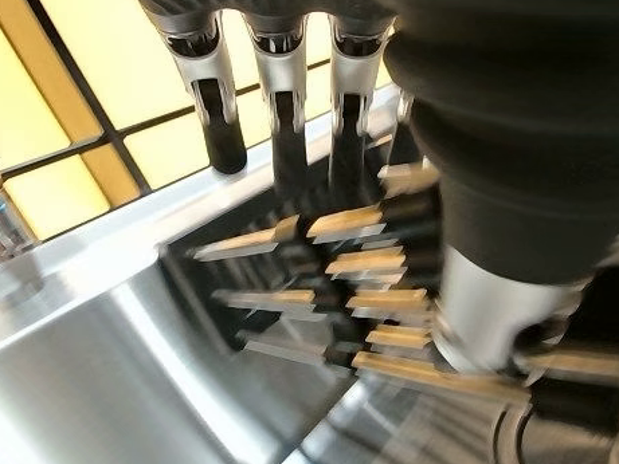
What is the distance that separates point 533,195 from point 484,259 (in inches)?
0.78

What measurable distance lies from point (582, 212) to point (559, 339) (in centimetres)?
4.2

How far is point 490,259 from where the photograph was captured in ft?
0.242

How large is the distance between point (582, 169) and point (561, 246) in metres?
0.014

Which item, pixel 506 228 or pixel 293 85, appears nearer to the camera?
pixel 506 228

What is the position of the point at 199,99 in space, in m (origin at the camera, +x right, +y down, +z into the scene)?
(-0.039, -0.047, 0.148)

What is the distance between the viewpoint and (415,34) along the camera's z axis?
2.22 inches

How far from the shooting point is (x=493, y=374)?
0.318ft

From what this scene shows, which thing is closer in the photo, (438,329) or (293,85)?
(438,329)

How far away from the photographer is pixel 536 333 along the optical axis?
84 millimetres

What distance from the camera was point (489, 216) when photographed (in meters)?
0.067

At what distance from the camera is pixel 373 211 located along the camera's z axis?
126 mm

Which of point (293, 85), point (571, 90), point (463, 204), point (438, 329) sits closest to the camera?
point (571, 90)

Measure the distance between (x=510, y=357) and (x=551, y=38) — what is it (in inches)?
2.65

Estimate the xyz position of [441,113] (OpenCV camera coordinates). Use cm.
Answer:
(2.0, -1.8, 6.3)

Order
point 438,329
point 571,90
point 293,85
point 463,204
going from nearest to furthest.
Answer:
point 571,90
point 463,204
point 438,329
point 293,85

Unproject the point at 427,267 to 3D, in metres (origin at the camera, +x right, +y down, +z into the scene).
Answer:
(0.034, 0.010, 0.121)

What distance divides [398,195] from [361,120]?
0.062m

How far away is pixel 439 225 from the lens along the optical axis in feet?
0.334

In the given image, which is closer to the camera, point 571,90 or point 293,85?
point 571,90

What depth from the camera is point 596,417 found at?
0.325 feet

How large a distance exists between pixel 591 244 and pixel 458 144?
0.026 meters

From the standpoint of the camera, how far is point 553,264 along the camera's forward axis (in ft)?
0.227
